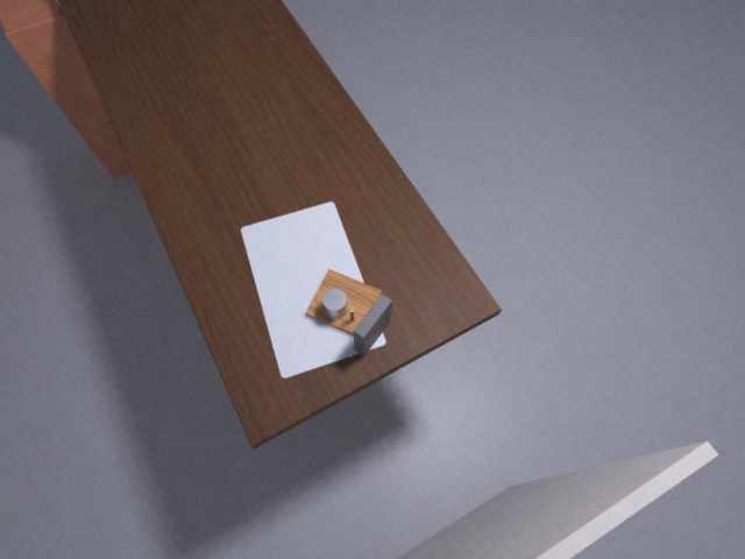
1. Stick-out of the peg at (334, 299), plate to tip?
About 2.0 inches.
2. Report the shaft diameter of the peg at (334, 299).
About 1.8 inches.
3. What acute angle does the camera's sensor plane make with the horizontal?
About 25°.
